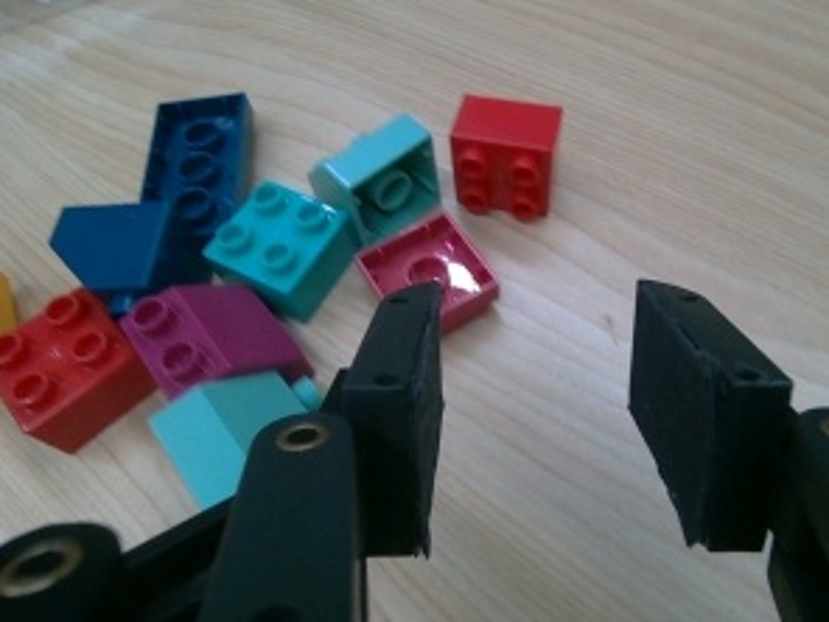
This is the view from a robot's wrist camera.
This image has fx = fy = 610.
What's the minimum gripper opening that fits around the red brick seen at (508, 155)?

0.031 m.

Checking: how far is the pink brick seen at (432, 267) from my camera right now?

0.183 m.

